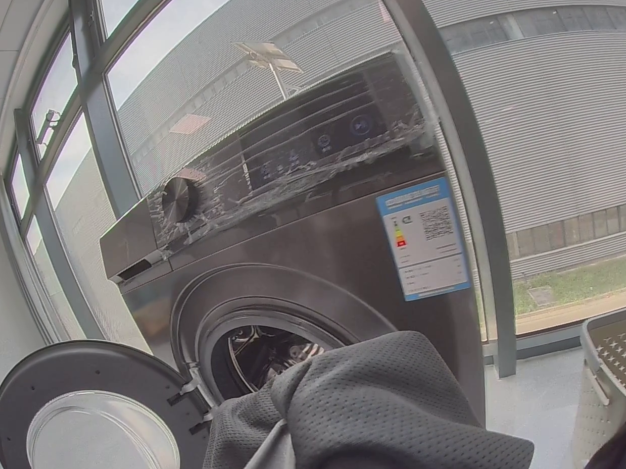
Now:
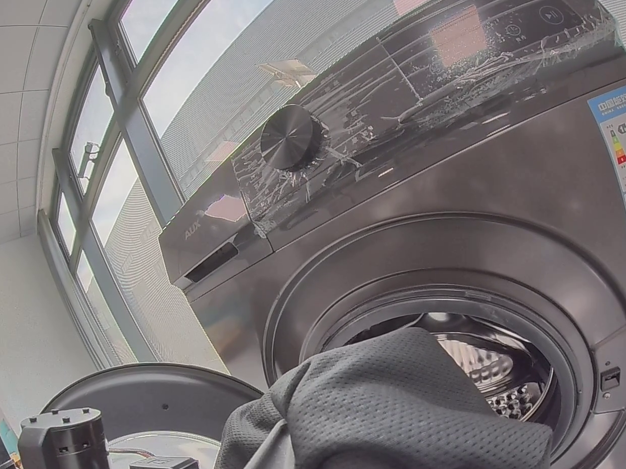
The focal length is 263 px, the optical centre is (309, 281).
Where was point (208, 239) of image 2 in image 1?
[132, 252]
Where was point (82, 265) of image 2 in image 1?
[32, 229]
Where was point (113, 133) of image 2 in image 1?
[75, 105]
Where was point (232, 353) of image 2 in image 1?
[151, 335]
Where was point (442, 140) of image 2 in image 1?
[267, 220]
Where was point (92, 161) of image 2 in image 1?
[51, 128]
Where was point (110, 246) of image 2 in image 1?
[60, 212]
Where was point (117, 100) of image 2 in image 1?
[82, 73]
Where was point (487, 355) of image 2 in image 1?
hidden
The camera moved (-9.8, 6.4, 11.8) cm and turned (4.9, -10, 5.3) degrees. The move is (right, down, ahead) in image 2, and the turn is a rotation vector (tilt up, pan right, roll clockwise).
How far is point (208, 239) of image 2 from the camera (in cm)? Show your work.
Match in image 1: (132, 252)
Lens distortion: too large to triangulate
Estimated depth ~ 31.0 cm
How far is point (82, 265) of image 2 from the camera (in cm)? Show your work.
Match in image 1: (32, 229)
Lens distortion: too large to triangulate
Estimated depth ~ 263.1 cm
